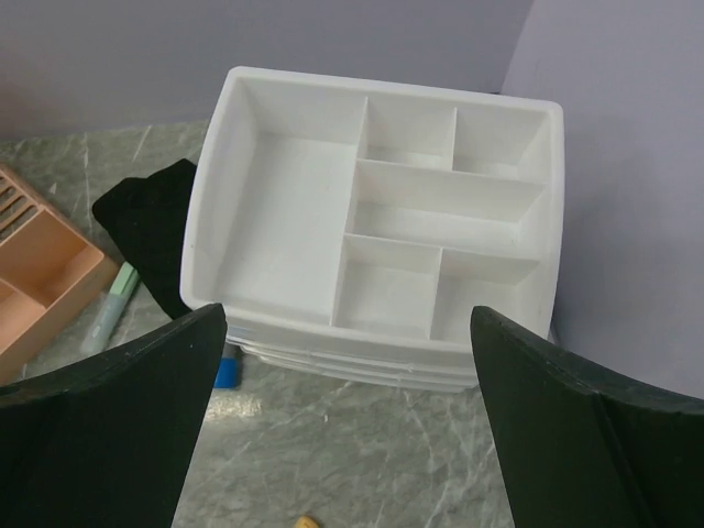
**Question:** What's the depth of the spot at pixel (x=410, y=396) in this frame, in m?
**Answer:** 0.47 m.

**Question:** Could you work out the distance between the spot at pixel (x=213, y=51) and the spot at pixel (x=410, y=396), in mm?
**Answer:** That's roughly 471 mm.

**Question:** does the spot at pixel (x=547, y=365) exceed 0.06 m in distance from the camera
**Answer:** yes

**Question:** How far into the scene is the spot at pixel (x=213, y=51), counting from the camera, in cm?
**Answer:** Approximately 53 cm.

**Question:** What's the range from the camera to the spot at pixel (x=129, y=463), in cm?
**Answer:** The depth is 9 cm.

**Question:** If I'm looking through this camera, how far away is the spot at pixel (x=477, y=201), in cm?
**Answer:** Depth: 30 cm.

